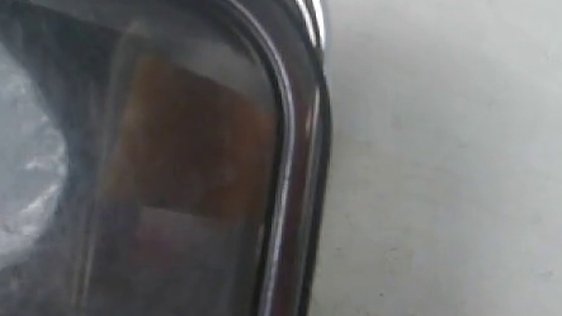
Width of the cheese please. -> 4.6 centimeters
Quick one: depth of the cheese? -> 19.0 centimeters
